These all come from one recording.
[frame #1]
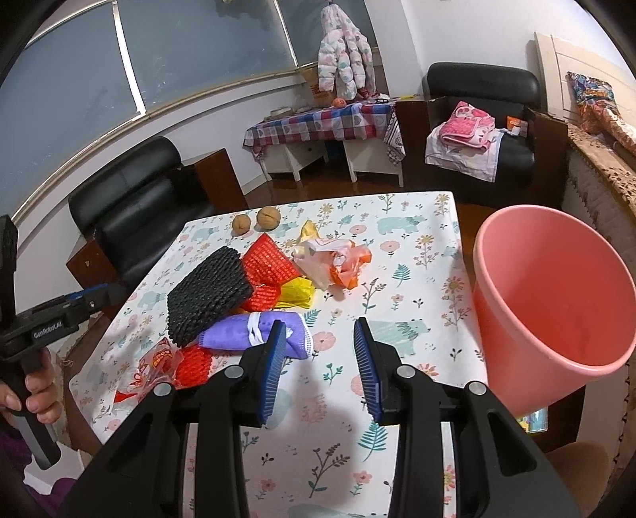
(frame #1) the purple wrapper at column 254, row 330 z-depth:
19.9 cm.
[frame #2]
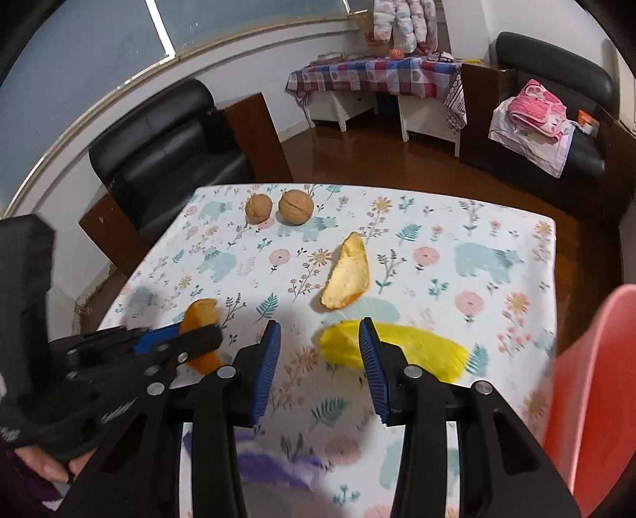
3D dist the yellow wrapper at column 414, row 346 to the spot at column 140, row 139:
151.0 cm.
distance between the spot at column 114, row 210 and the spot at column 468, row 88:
154.0 cm.
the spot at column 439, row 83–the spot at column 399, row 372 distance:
131.1 cm.
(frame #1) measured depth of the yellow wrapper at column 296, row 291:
24.0 cm.
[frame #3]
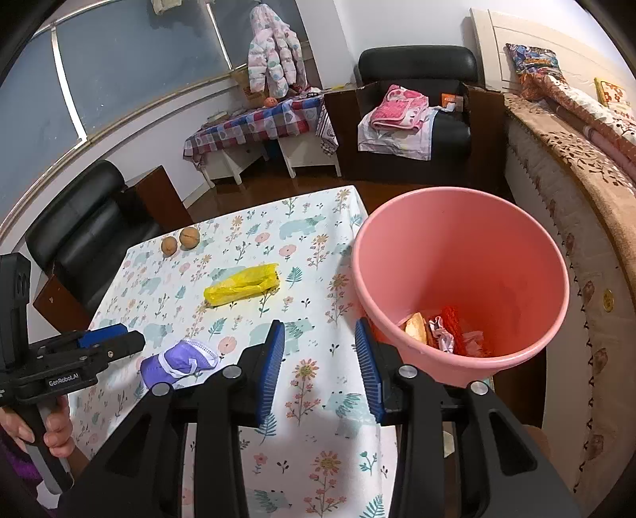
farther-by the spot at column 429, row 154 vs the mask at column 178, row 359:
81.1 cm.
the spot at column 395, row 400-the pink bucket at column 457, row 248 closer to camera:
The spot at column 395, row 400.
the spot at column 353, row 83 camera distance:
144.8 cm.
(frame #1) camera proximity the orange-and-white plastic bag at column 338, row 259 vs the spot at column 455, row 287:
The spot at column 455, row 287.
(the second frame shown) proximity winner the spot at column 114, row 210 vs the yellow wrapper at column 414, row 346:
The yellow wrapper at column 414, row 346.
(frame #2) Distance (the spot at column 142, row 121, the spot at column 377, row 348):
154.6 cm.
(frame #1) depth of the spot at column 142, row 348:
24.9 cm.
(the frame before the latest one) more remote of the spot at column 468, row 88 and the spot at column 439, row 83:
The spot at column 439, row 83.
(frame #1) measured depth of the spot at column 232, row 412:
6.2 cm.
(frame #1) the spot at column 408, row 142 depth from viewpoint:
113.3 cm.
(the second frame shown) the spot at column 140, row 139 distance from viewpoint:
94.6 cm.
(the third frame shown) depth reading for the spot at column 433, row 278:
34.2 cm.
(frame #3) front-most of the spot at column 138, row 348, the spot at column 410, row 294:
The spot at column 138, row 348.
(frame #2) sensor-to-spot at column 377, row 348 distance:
9.3 cm.
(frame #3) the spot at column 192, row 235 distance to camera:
37.4 cm.
